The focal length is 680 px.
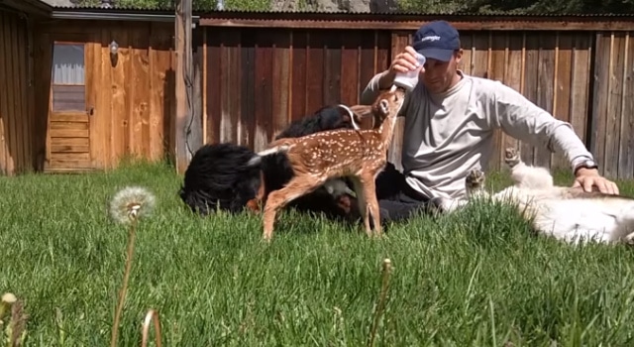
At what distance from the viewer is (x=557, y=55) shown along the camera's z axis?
10336mm

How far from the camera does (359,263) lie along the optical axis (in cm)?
291

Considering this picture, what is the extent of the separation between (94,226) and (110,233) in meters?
0.33

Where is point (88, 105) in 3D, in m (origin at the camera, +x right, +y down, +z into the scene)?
(-3.70, -1.10, 10.99)

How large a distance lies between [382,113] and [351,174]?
479mm

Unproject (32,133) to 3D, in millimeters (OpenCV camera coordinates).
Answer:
(-4583, -646, 10930)

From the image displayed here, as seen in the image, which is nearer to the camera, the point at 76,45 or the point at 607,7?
the point at 76,45

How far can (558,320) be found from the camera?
7.18 feet

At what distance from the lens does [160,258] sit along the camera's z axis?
319cm

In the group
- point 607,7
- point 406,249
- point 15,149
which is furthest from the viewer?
point 607,7

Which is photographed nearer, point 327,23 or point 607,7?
point 327,23

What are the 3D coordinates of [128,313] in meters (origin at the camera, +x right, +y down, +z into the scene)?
(-0.60, 0.44, 2.14)

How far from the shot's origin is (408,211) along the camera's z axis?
4.62 metres

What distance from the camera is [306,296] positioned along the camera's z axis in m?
2.53

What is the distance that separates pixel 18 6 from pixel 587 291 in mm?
9198

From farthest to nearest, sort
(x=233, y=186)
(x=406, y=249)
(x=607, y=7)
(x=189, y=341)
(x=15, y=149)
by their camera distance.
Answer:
(x=607, y=7) > (x=15, y=149) > (x=233, y=186) > (x=406, y=249) > (x=189, y=341)

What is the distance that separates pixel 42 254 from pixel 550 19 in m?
8.86

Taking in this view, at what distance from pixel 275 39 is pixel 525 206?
6855mm

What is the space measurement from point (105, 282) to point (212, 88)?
776 cm

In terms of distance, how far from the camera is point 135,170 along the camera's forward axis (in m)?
9.64

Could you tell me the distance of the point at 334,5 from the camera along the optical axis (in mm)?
27797

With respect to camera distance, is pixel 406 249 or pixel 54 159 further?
pixel 54 159

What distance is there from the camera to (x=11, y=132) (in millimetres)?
9992
